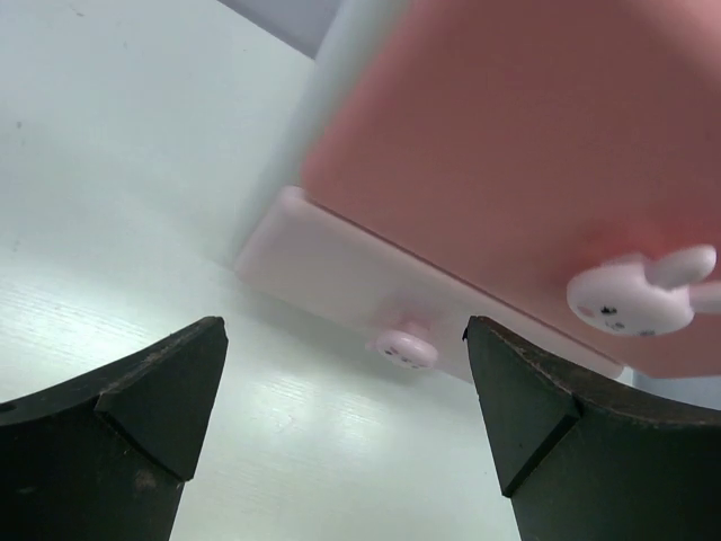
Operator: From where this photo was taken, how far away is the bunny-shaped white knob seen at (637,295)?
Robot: 18.2 cm
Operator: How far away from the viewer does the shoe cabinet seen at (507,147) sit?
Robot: 16.8 cm
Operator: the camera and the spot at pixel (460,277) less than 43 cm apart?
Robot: Yes
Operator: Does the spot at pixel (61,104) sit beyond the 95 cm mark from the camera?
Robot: No
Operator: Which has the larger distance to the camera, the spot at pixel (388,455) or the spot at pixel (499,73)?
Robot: The spot at pixel (388,455)
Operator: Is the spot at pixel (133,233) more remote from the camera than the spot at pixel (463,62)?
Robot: Yes
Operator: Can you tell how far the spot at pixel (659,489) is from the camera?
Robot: 5.7 cm
